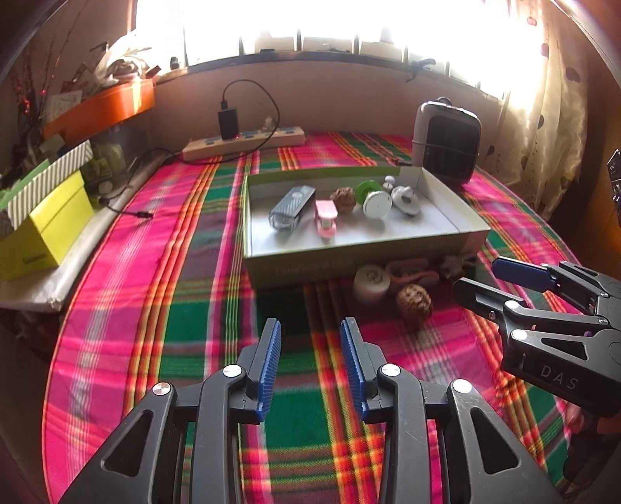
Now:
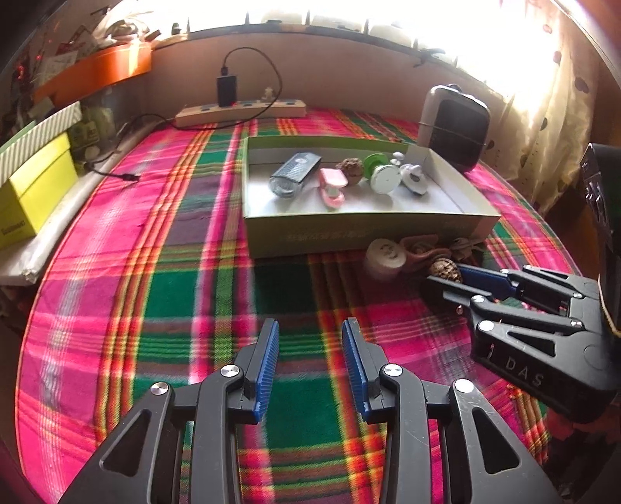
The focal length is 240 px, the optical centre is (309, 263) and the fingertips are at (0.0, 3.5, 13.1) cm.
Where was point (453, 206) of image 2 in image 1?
[447, 223]
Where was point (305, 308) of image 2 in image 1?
[301, 330]
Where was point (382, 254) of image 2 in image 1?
[368, 279]
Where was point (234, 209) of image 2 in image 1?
[239, 244]
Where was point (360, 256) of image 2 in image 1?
[350, 282]
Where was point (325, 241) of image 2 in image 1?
[318, 270]
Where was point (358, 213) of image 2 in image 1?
[345, 245]
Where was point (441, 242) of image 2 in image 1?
[431, 261]
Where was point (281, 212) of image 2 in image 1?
[280, 245]
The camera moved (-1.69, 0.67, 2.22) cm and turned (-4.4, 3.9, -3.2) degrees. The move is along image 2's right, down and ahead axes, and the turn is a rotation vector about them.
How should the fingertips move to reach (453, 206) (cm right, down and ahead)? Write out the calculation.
Match in image 1: (447, 223)
Lens distortion: too large to triangulate
Estimated depth ≈ 23.8 cm
Right of the camera ≈ 16.9 cm
Down from the camera ≈ -6.7 cm
From the fingertips = (right, down, depth) - fingertips = (16.9, -6.7, 23.8) - (0.0, 3.5, 13.1) = (16.9, -10.2, 10.7) cm
Between the fingers? no
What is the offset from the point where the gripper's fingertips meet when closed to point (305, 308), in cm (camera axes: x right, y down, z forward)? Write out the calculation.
Match in image 1: (301, 330)
Lens distortion: small
Without the rotation = (301, 330) rotated by (4.4, -3.9, 3.2) degrees = (282, 310)
Parallax in x = 282 - 305 = -23 px
Pixels from centre = 282 - 309 = -27 px
Depth = (focal length × move right - pixels from centre × move ahead) / parallax = (240 × (-1.69) - (-27) × 2.22) / (-23) = (-405.6 - (-59.94)) / (-23) = -345.66 / (-23) = 15.0 cm
Right of the camera = (x - centre x) × depth / focal length = (305 - 309) × 15.0 / 240 = -0.2 cm
Down from the camera = (y - centre y) × depth / focal length = (308 - 263) × 15.0 / 240 = 2.8 cm
From the fingertips = (right, down, depth) - fingertips = (-0.2, 2.8, 15.0) - (0.0, 3.5, 13.1) = (-0.2, -0.7, 1.9) cm
Between the fingers? no
